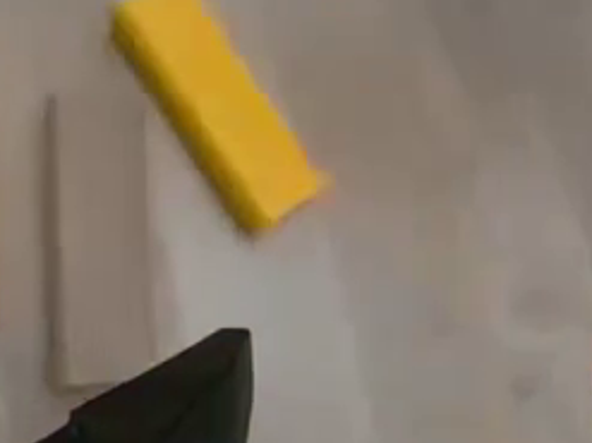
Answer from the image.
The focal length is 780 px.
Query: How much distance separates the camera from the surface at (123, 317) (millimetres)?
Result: Roughly 202 mm.
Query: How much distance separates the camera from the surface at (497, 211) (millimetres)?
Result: Roughly 250 mm.
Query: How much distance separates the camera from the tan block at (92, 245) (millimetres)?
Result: Roughly 204 mm.
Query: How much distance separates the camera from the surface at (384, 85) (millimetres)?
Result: Roughly 249 mm.
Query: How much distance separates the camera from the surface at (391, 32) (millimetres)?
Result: Roughly 254 mm.
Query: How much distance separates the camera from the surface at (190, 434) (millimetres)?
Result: Roughly 77 mm.
